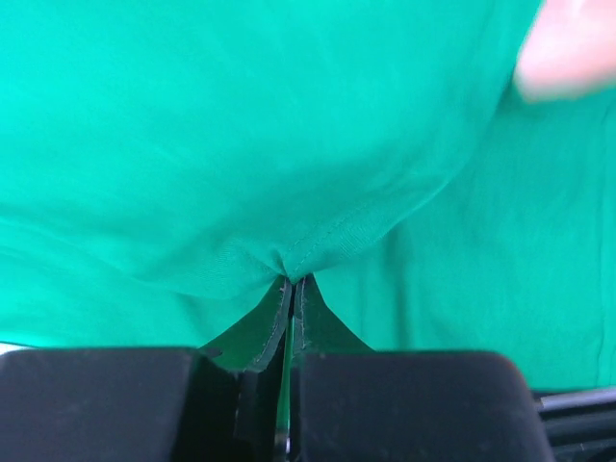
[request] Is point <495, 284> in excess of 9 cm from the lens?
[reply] yes
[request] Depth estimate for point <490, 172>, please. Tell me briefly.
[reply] Around 18 cm.
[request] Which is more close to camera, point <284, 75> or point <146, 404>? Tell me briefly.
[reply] Going with point <146, 404>.
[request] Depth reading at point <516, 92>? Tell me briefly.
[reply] About 17 cm.
